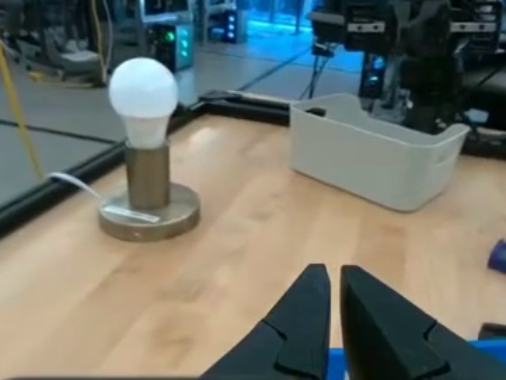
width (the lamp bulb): 6 centimetres
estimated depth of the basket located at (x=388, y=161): 50 centimetres
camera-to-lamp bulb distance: 38 centimetres
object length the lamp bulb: 8 centimetres
